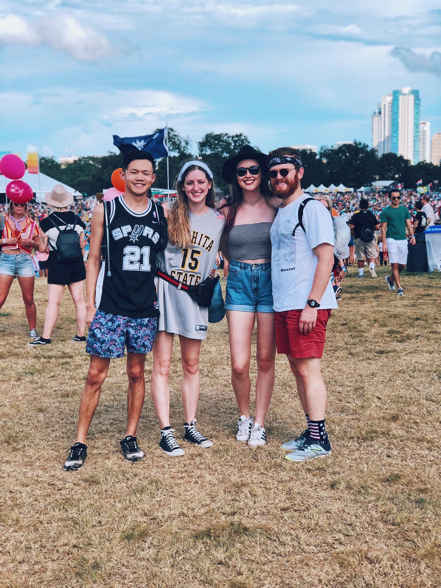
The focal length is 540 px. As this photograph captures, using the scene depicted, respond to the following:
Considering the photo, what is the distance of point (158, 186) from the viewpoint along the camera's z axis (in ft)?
262

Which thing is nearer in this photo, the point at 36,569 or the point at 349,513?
the point at 36,569

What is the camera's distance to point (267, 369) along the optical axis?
394cm

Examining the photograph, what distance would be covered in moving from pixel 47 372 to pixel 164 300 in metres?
2.83

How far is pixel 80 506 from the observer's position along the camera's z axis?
3.09 meters

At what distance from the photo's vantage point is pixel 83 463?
368 centimetres

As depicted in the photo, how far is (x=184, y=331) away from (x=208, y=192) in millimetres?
975

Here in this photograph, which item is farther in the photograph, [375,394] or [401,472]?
[375,394]

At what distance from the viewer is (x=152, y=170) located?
3.55 m

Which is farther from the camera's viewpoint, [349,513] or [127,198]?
[127,198]

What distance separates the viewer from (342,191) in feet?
244

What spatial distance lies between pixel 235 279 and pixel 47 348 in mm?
4146

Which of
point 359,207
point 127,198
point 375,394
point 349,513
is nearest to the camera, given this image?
point 349,513

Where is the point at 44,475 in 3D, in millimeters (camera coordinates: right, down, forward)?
(-1132, 1168, 3510)

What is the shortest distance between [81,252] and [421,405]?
14.8 feet

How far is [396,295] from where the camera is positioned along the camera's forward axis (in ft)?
34.9

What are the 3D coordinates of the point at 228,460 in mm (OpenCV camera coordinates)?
(53, 1132, 3707)

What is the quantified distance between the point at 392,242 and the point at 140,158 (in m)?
7.67

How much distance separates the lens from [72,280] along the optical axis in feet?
23.2

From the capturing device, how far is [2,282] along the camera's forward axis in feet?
23.6

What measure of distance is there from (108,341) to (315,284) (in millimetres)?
1364

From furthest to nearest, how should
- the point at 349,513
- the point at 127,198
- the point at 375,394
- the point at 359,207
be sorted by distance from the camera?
the point at 359,207 > the point at 375,394 > the point at 127,198 > the point at 349,513

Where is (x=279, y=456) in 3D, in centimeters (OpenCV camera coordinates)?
(41, 112, 374)
